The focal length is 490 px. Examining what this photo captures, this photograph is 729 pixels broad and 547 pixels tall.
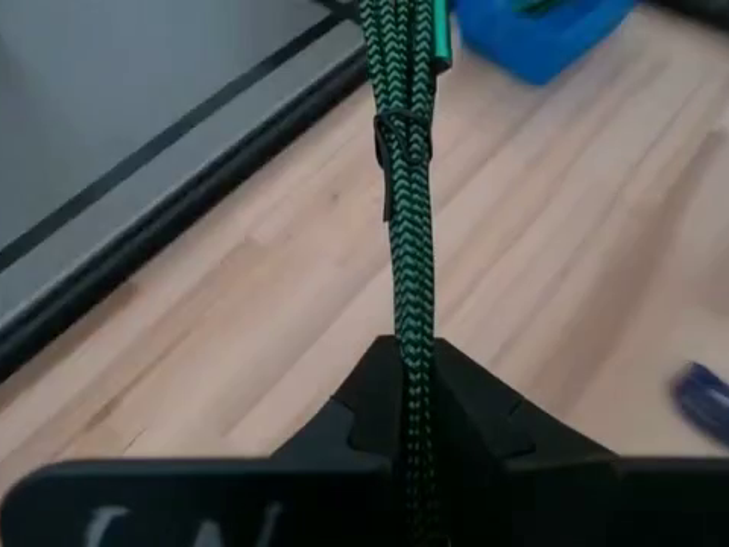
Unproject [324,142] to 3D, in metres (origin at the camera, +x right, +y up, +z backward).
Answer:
(-0.032, 0.104, -0.393)

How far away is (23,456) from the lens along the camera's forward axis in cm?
28.4

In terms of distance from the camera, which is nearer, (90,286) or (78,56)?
(90,286)

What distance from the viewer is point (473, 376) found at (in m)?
0.09

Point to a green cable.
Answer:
(404, 215)

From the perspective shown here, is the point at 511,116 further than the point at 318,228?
Yes

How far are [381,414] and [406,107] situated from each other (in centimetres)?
6.8

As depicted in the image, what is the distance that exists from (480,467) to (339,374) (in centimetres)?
23.5

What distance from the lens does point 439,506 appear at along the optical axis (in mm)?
87

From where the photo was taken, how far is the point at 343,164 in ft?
1.24

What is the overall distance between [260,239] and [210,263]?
38 millimetres

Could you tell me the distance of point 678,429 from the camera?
0.878ft

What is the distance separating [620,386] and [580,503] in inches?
10.91

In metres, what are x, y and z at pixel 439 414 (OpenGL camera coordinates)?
(0.013, -0.025, -0.086)

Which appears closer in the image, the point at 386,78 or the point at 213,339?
the point at 386,78

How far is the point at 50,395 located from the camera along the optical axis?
302 mm

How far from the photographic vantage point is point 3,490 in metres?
0.28

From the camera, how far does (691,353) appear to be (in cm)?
28.8
